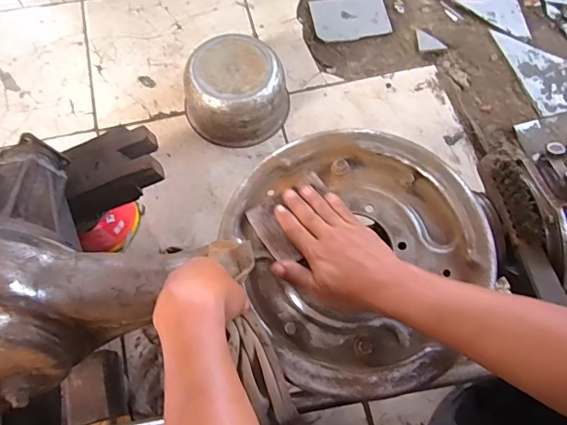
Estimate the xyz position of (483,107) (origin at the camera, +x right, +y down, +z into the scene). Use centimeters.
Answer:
(46.0, -24.0, 98.3)

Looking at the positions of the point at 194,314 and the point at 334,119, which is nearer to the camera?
the point at 194,314

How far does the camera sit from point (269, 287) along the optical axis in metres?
0.486

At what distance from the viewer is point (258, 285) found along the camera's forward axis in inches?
19.18

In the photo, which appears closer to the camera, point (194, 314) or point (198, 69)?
point (194, 314)

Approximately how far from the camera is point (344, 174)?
20.19 inches

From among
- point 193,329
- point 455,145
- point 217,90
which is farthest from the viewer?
point 455,145

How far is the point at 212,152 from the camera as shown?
0.935 meters

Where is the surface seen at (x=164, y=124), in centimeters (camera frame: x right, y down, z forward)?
(-26.6, -19.7, 96.0)

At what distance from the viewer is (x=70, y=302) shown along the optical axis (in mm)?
455

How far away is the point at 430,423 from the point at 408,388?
36.6cm

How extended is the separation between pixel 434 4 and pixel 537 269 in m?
0.862

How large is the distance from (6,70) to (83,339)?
31.49 inches

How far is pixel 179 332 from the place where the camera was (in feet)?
1.072

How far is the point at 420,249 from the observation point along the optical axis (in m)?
0.479

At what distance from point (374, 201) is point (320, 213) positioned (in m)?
0.067

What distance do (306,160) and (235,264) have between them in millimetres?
154

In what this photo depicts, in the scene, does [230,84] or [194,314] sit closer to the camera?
[194,314]

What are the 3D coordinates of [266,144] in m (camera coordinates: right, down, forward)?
(-0.037, -0.152, 0.950)

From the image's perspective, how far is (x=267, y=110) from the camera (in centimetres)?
88.0

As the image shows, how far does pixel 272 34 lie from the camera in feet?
3.445

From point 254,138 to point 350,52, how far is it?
343 mm

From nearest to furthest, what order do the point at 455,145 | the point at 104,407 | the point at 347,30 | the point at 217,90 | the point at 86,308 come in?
the point at 86,308 < the point at 104,407 < the point at 217,90 < the point at 455,145 < the point at 347,30
